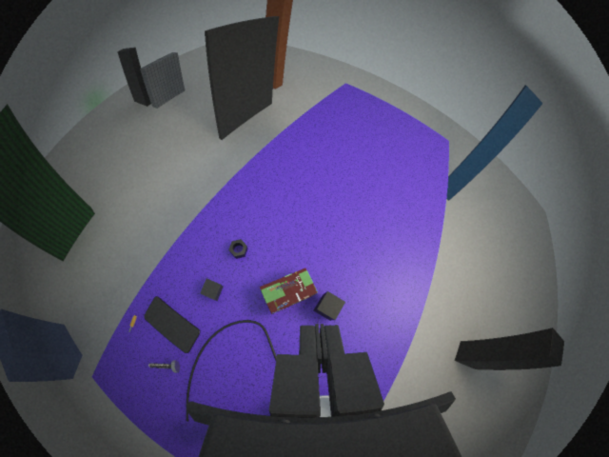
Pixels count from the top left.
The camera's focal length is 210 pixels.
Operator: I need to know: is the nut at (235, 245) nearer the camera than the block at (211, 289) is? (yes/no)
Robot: no
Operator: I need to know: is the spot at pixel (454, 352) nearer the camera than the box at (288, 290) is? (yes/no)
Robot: no
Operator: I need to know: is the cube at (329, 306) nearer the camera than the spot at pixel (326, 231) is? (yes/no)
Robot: yes
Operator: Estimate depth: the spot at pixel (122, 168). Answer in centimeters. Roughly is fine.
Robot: 154 centimeters
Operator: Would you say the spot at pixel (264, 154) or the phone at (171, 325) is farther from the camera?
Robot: the spot at pixel (264, 154)
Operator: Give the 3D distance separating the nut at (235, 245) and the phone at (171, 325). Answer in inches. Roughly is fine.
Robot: 10 inches
